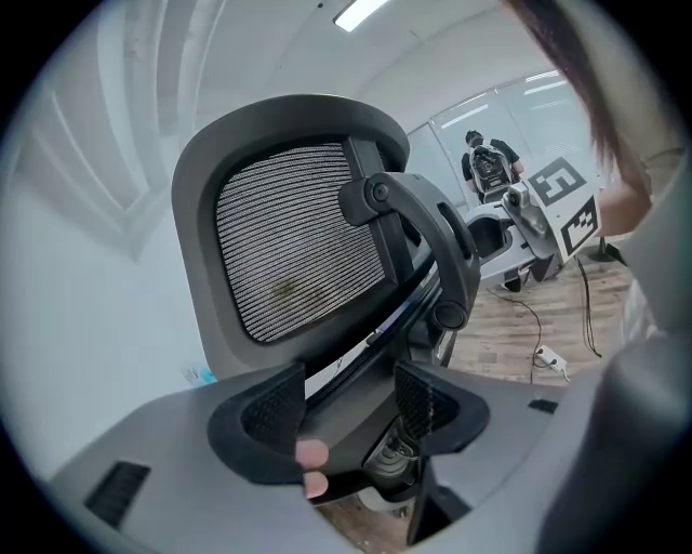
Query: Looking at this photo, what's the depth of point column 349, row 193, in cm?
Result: 10.6 cm
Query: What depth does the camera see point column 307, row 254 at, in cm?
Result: 10.2 cm
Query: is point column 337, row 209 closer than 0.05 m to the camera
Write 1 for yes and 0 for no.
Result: 0
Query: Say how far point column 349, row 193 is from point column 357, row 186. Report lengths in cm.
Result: 0.7 cm
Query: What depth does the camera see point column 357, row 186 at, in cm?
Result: 10.4 cm
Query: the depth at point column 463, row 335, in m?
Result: 1.129 m
